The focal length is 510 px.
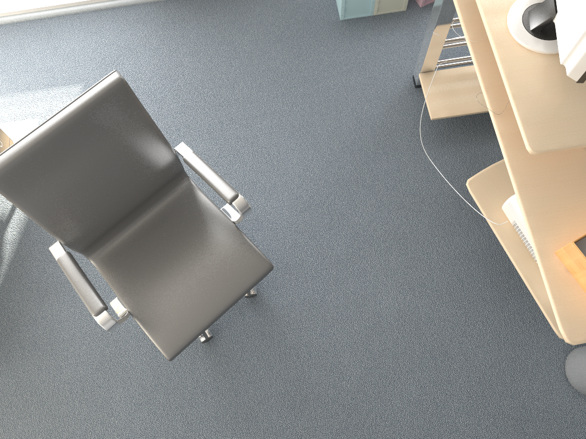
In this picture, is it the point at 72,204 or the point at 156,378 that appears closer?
the point at 72,204

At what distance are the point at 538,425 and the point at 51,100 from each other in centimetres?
281

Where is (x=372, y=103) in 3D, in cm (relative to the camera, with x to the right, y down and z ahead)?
(41, -60, 263)

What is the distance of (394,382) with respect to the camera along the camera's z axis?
2.16 m

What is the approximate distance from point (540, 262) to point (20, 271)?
2.22 metres

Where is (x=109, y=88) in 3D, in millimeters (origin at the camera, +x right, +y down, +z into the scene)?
(-539, -383, 1486)

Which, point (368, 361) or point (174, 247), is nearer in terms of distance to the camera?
point (174, 247)

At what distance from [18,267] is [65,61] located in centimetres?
117

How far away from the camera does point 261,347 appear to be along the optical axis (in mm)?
2237

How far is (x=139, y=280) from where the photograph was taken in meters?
1.82

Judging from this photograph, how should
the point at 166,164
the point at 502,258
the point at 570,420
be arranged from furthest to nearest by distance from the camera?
the point at 502,258, the point at 570,420, the point at 166,164

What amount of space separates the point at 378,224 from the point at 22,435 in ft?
5.94

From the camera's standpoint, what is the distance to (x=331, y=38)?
2.78 m

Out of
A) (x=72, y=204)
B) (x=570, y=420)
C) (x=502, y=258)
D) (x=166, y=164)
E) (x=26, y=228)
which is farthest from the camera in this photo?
(x=26, y=228)

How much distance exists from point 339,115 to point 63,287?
158 cm

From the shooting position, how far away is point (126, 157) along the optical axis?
1645 millimetres

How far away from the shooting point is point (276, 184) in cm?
250

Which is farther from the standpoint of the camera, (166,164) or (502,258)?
(502,258)

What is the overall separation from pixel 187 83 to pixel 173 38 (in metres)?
0.31

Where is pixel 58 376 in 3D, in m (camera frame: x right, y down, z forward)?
(-1.03, 0.69, 2.23)

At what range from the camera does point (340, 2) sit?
8.89ft

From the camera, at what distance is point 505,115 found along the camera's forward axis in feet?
5.74

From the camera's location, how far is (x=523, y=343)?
7.20 feet
